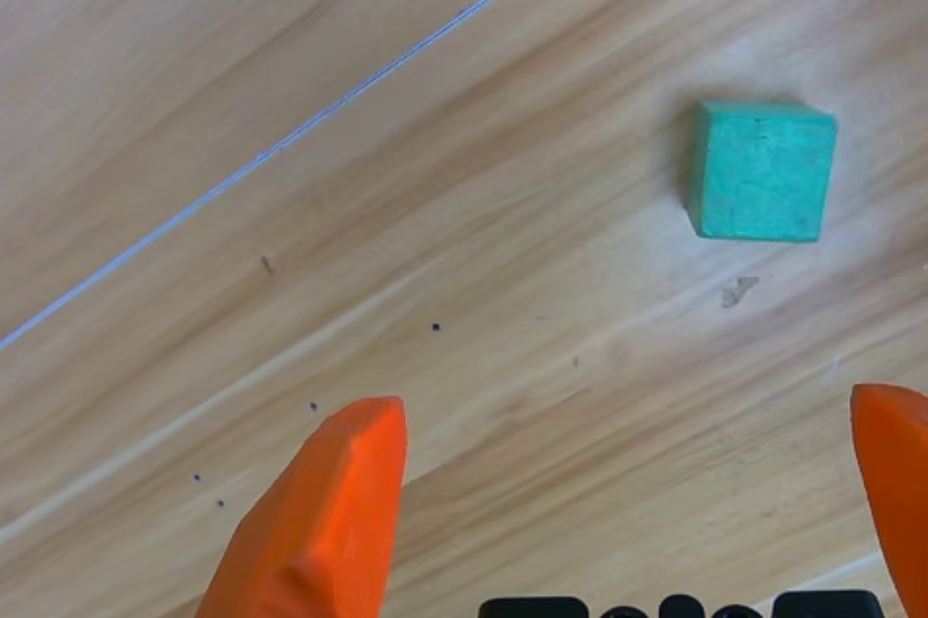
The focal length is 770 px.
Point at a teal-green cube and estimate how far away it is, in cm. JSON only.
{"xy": [763, 154], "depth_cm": 24.3}
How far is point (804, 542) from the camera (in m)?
0.35
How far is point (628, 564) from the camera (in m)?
0.36
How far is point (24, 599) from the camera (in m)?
0.38
